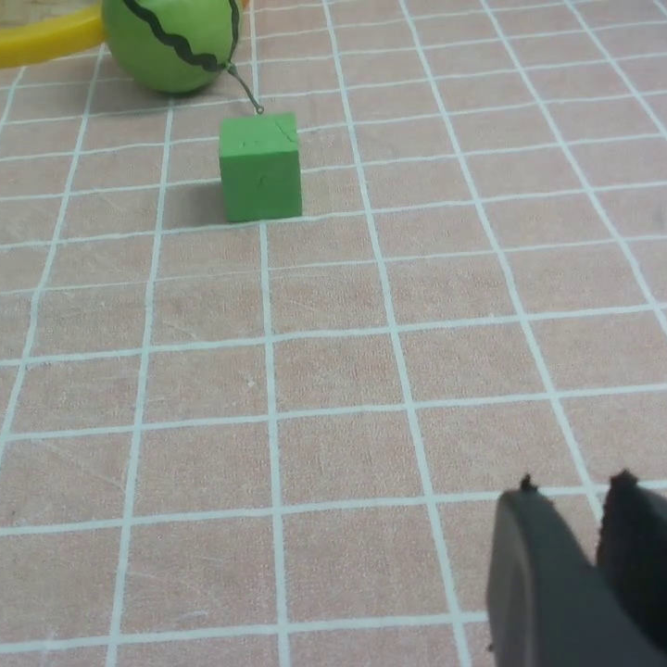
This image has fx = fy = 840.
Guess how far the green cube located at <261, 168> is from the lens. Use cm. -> 36.5 cm
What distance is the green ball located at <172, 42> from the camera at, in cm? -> 43.9 cm
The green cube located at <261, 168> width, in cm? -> 3.5 cm
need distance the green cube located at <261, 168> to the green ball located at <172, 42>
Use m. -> 0.118 m
